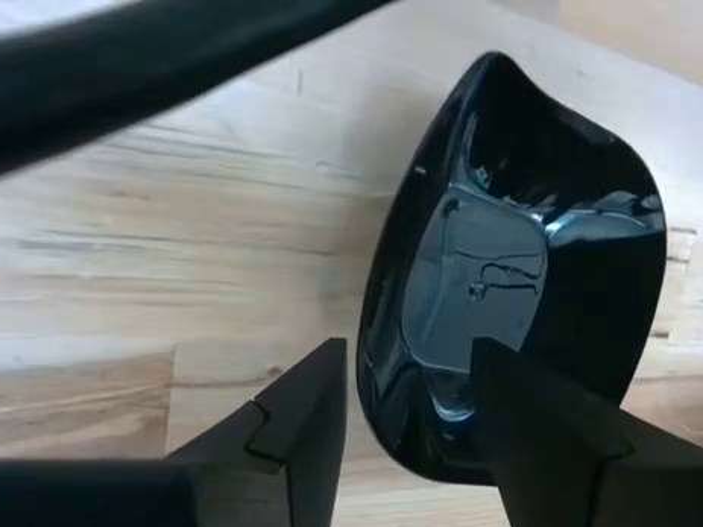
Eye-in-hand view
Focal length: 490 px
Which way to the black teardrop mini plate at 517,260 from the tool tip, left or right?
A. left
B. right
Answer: B
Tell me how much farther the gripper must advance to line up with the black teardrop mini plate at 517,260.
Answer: 17 millimeters
